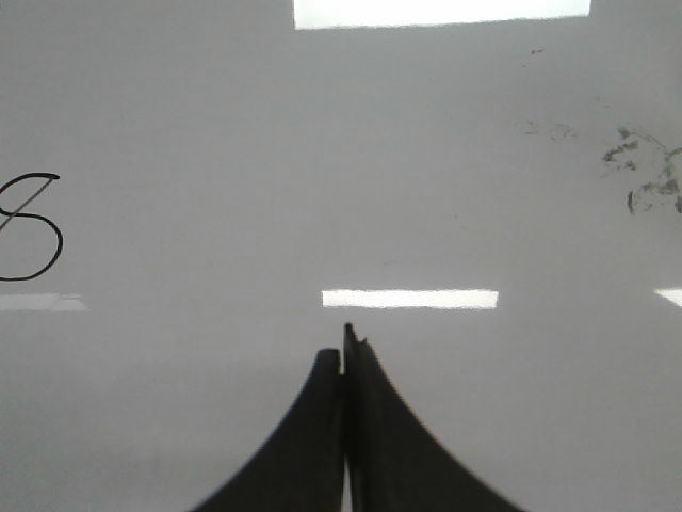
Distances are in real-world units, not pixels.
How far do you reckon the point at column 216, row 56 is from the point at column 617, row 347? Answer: approximately 325 millimetres
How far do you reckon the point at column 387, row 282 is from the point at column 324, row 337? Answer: approximately 54 millimetres
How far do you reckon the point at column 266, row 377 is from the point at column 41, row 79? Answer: approximately 264 millimetres
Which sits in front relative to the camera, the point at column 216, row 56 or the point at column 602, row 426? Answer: the point at column 602, row 426
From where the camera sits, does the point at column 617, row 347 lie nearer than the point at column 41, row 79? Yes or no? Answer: yes
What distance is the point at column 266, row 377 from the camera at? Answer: approximately 336 millimetres
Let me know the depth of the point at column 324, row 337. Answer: approximately 337 millimetres
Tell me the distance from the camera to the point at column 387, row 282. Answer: approximately 339 millimetres
